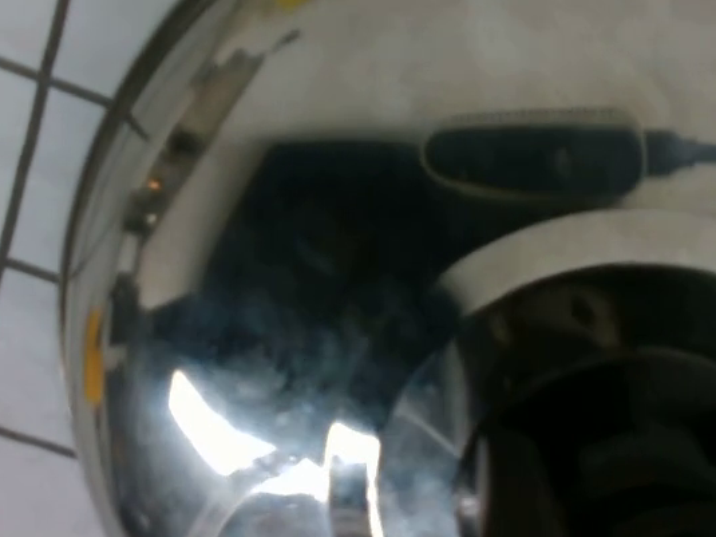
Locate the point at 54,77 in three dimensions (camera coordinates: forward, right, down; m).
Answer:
(0.176, -0.065, -0.041)

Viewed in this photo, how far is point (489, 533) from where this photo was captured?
0.09 m

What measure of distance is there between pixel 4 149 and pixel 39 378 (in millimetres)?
56

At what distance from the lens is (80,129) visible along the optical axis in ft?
0.59

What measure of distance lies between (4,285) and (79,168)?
0.04 metres

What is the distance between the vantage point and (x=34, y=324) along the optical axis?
193 mm

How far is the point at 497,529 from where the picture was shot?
86mm

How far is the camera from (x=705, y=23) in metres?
0.13

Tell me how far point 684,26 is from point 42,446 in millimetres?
171

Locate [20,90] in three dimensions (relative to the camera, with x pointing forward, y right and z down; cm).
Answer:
(17.6, -7.3, -3.8)

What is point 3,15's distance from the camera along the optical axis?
17.2 cm

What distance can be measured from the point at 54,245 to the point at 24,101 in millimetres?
33

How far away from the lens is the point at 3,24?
172 millimetres

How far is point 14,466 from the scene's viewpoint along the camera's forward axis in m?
0.20

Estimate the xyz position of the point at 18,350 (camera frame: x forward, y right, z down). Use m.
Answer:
(0.195, -0.081, 0.020)

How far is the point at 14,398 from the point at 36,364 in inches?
0.44

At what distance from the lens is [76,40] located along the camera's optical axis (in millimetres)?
173
